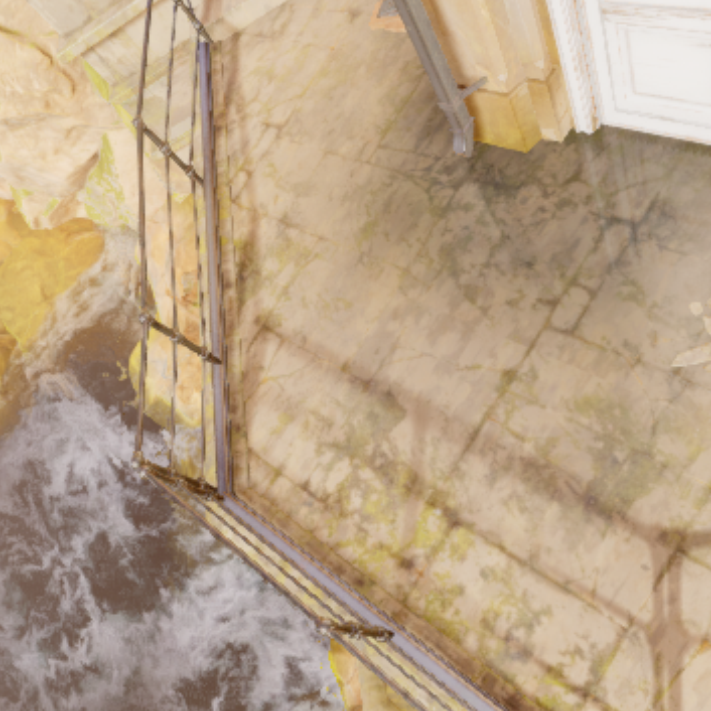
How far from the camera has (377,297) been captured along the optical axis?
18.4 ft

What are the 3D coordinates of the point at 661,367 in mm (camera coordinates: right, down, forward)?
(2033, 106, 4250)

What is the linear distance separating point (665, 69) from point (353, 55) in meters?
3.49

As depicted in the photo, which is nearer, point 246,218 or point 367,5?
point 246,218

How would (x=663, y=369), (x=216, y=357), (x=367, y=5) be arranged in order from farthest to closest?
(x=367, y=5) → (x=216, y=357) → (x=663, y=369)

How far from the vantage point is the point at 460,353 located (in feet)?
16.4

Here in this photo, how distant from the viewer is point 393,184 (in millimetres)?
6085

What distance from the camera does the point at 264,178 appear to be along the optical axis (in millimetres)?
6969

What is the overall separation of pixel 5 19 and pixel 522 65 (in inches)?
607

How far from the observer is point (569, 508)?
4115 mm

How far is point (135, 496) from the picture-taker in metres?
18.3

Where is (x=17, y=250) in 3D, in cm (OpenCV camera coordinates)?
(-1128, -329, 2256)

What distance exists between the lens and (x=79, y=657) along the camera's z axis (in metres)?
16.7

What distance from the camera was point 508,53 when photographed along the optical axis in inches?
192

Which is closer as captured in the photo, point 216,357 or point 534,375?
point 534,375

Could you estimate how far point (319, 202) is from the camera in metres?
6.44

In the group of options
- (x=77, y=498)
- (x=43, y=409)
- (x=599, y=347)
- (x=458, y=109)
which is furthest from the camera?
(x=43, y=409)

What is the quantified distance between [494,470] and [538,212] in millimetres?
2107

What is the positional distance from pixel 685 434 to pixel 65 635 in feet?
60.1

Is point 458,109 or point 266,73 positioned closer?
point 458,109

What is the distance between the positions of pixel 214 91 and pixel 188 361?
10.2 m

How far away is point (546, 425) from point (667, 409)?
0.77 meters

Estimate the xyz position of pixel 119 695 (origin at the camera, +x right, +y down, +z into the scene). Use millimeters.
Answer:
(-6052, 8793, 15624)
